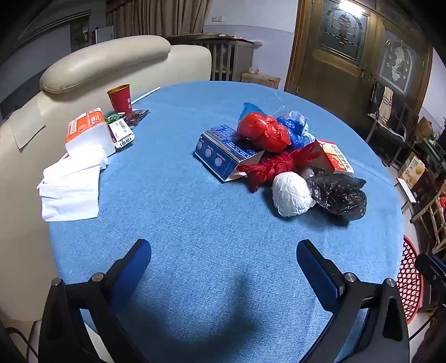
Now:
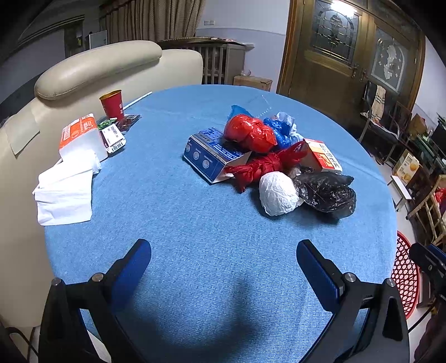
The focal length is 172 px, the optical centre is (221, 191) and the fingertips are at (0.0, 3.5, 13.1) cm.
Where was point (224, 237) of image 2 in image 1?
[237, 238]
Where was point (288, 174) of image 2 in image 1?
[302, 175]
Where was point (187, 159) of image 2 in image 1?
[199, 156]
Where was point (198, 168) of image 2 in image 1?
[210, 166]
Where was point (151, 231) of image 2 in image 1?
[162, 229]
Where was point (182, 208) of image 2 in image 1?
[195, 206]
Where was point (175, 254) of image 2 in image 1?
[187, 254]
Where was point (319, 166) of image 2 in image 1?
[332, 167]
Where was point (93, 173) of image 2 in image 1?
[100, 168]
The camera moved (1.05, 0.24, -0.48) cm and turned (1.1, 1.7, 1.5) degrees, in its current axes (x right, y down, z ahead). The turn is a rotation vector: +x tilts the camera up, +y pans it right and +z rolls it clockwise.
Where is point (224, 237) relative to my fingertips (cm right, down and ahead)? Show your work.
In image 1: (237, 238)
Lens distortion: small
Without the rotation = (237, 238) rotated by (-1.1, -1.7, -1.5) degrees = (233, 241)
Parallax in x = 233 - 224 = 9 px, too small to triangulate
Depth by eye ≈ 19.4 cm
Right of the camera ≈ 0.3 cm
Down from the camera ≈ 5.4 cm
From the fingertips = (right, down, depth) - fingertips = (0.3, 5.4, 19.4) - (0.0, 3.5, 13.1) = (0.3, 1.9, 6.3) cm
If I closed now, would that point be between the fingertips? no
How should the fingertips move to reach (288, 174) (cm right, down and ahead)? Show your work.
In image 1: (302, 175)
Lens distortion: small
Without the rotation = (302, 175) rotated by (-1.1, -1.7, -1.5) degrees = (295, 177)
Parallax in x = 295 - 288 = 7 px, too small to triangulate
Depth by eye ≈ 23.0 cm
Right of the camera ≈ 9.5 cm
Down from the camera ≈ -2.4 cm
From the fingertips = (right, down, depth) - fingertips = (9.5, -2.4, 23.0) - (0.0, 3.5, 13.1) = (9.5, -5.9, 9.9) cm
If I closed now, would that point be between the fingertips? no
